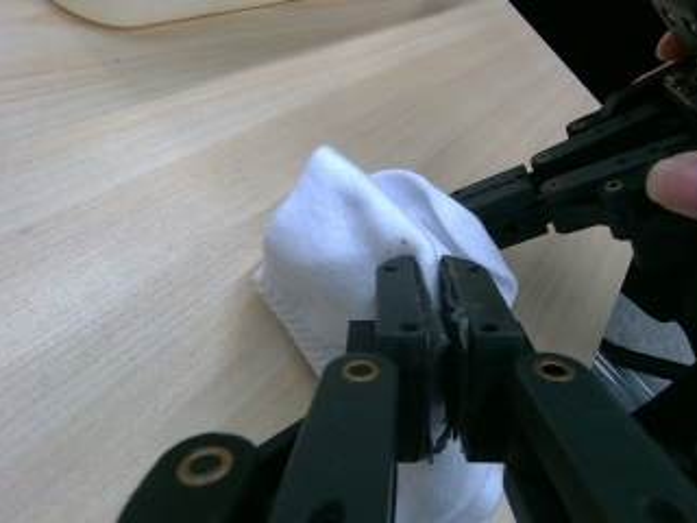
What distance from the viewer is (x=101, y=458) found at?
5.03 inches

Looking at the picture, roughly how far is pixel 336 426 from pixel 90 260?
0.12m

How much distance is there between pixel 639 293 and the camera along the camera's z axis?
1101 mm

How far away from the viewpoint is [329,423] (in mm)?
54

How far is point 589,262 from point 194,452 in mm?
277

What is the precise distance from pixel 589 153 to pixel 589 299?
0.12 m

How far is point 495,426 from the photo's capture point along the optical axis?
0.07 m

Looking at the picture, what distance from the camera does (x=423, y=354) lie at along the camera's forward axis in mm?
69

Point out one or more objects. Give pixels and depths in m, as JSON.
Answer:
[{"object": "sock", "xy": [349, 234], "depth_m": 0.098}]

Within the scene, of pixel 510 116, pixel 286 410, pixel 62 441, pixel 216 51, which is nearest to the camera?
pixel 62 441

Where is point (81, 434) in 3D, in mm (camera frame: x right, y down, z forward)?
(-69, 45, 128)

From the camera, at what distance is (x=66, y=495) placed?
121mm

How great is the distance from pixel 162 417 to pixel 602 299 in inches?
9.45

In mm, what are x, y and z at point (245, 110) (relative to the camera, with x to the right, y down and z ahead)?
(-43, -64, 205)

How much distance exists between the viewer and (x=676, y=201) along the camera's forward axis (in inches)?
5.03

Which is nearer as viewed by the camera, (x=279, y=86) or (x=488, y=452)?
(x=488, y=452)

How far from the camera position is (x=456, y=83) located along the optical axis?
0.30 m
